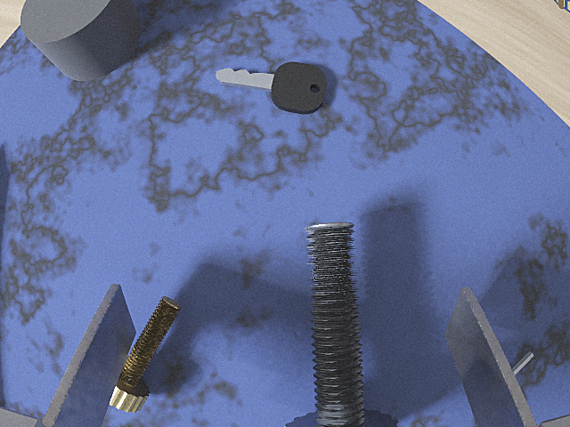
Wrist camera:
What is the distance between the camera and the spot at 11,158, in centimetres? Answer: 14.1 centimetres.
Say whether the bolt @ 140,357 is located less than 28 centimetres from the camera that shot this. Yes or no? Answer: Yes.
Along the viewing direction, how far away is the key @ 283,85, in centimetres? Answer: 14.3 centimetres.
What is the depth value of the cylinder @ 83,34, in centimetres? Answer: 11.7 centimetres.
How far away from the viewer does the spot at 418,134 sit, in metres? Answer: 0.145 metres.
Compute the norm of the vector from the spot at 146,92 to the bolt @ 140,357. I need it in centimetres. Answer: 10.2 centimetres.
